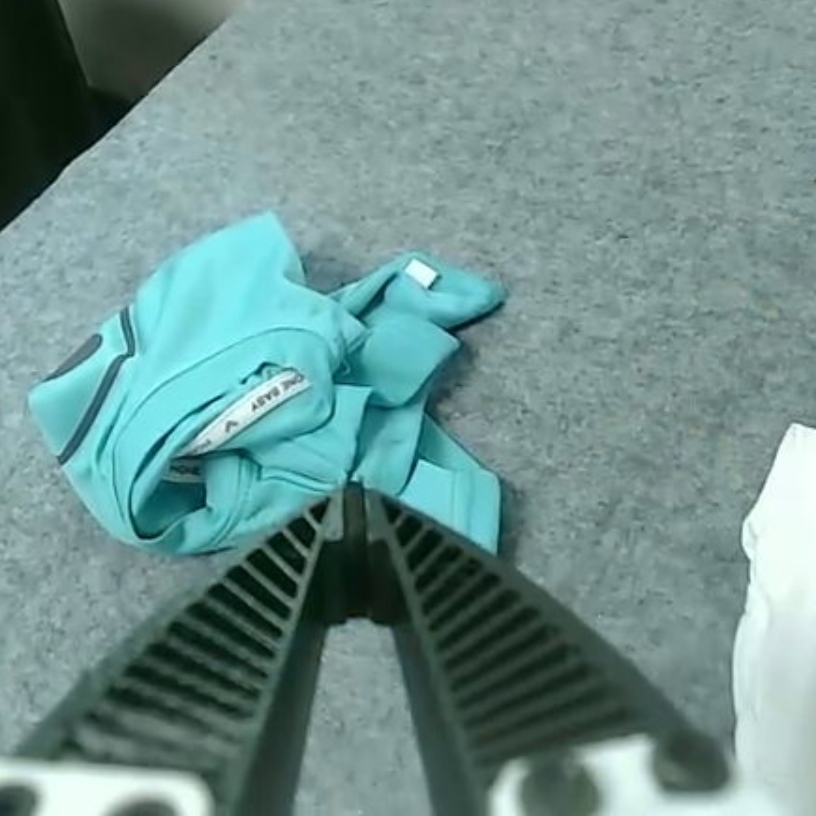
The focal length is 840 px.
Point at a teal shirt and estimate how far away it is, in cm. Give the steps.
Pixel: (241, 392)
Opposite edges: (38, 384), (432, 384)
Apparent size = 432 − 38 = 394 px
True size ≈ 16.0 cm
Depth = focal length × true size / apparent size = 840 × 16.0 / 394 = 34.1 cm
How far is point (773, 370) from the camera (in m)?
0.34
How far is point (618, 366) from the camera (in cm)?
35.6
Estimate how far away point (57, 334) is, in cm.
42.6
